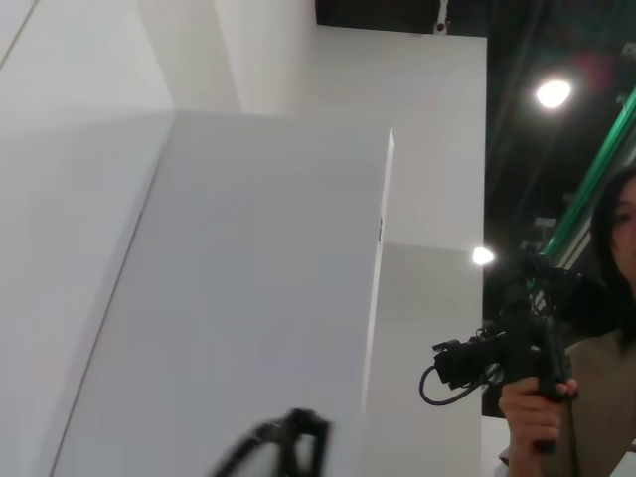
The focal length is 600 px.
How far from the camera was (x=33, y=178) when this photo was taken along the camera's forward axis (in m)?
0.70

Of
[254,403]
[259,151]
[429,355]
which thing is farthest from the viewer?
[429,355]

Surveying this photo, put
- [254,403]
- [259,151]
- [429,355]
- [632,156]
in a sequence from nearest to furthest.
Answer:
[254,403] → [259,151] → [429,355] → [632,156]

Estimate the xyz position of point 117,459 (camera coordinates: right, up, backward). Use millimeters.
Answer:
(-250, -283, -790)

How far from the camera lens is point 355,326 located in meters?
0.88

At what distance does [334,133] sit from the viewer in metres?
1.05

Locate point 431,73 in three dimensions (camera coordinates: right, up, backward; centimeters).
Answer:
(46.1, 64.6, -233.3)

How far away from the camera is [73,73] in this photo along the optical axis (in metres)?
0.76

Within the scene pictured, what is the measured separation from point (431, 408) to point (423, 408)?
22mm

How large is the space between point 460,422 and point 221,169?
108.0cm

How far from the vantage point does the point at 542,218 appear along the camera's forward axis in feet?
13.53

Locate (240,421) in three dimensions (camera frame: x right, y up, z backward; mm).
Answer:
(-94, -242, -813)

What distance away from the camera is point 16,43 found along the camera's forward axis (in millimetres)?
644

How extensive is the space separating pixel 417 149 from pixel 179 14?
4.089ft

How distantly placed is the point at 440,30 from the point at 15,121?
2.07 meters

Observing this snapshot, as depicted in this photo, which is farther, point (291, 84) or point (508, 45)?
point (508, 45)

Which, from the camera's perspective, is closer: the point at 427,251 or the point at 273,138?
the point at 273,138

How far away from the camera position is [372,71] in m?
2.34

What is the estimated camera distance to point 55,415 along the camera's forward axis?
30.81 inches

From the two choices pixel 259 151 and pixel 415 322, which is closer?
pixel 259 151

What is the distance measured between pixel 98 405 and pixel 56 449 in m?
0.07

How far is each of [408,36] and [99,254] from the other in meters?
1.91

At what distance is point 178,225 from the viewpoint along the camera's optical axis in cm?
96.6
